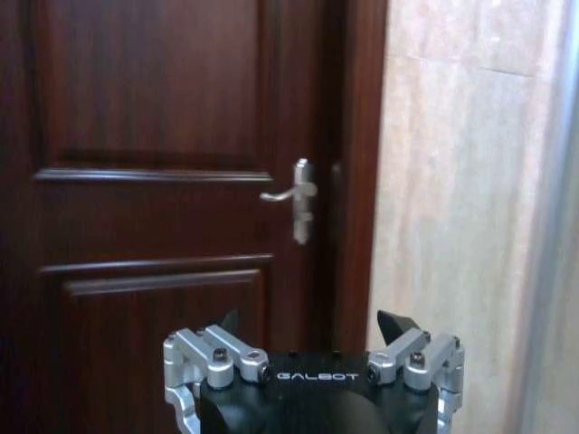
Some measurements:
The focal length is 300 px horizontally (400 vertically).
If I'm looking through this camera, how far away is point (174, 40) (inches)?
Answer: 23
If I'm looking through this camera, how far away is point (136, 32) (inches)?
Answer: 22
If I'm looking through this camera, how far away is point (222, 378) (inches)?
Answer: 6
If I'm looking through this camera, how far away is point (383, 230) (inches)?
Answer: 26
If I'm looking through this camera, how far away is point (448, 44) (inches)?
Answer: 26
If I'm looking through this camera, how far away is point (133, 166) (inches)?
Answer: 23
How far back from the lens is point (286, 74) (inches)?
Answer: 26
